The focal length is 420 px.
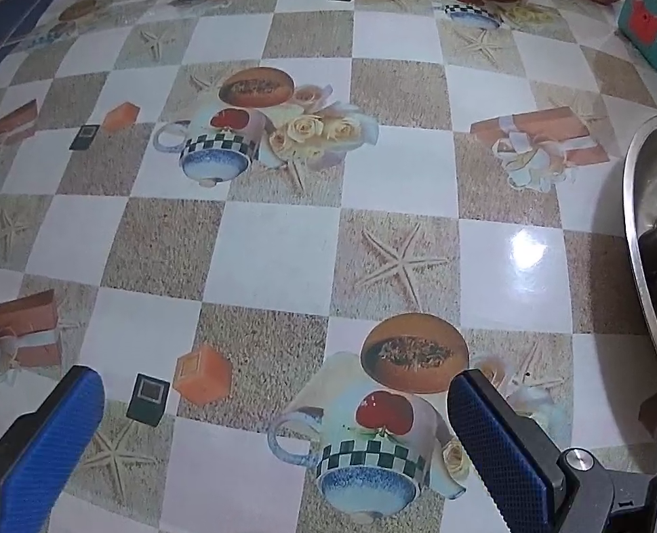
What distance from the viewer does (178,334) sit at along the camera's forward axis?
8.06 inches

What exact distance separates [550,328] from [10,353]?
1.033 feet

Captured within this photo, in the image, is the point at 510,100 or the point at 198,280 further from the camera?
the point at 510,100

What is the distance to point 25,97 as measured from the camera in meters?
0.287

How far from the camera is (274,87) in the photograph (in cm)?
26.8

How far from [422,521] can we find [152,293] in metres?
0.183

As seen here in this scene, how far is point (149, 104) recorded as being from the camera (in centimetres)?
27.1

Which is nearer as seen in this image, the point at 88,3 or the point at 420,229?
the point at 420,229

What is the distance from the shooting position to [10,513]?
1.94 inches

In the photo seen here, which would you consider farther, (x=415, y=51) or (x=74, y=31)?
(x=74, y=31)

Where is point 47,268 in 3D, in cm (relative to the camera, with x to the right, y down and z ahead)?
(-17.7, 0.3, 22.2)

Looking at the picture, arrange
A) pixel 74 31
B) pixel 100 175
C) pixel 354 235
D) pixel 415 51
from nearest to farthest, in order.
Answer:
pixel 354 235, pixel 100 175, pixel 415 51, pixel 74 31

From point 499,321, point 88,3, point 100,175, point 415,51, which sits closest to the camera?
point 499,321

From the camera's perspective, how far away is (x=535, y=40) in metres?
0.280

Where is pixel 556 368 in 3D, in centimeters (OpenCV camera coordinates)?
(12.0, 5.3, 19.0)

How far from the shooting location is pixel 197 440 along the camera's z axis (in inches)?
7.18

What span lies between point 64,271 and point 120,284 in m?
0.045

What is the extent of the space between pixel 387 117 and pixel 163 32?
21.5cm

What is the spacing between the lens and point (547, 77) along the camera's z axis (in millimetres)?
263

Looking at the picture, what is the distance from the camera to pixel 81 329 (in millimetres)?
206

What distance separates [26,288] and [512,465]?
0.274 metres

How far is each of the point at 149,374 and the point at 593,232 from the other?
0.266 meters

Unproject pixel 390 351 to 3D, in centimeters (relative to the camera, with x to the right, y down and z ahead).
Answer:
(3.0, 4.1, 19.9)
